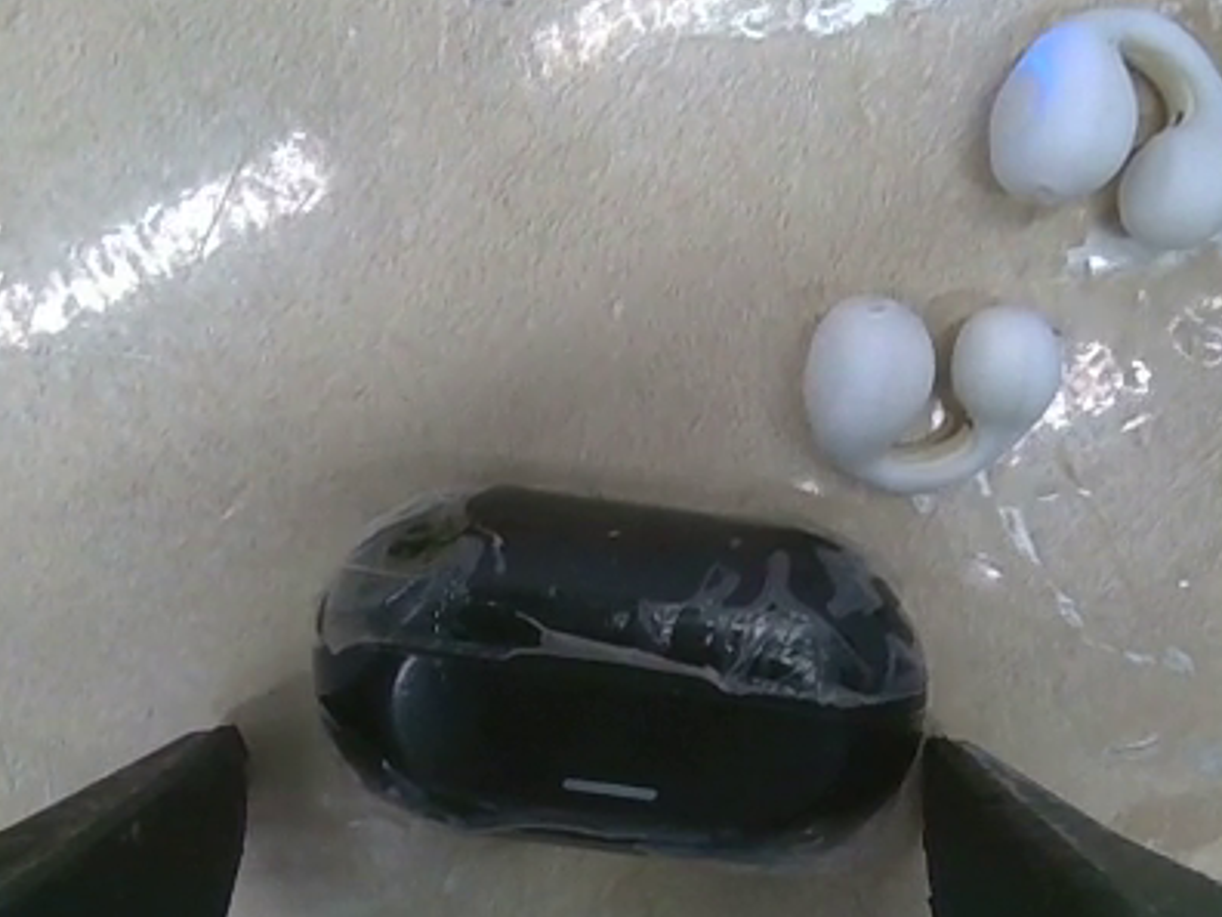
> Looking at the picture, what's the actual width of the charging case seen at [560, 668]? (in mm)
The charging case seen at [560, 668] has a width of 36 mm.
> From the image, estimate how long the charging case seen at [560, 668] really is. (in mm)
At its longest, the charging case seen at [560, 668] measures roughly 64 mm.
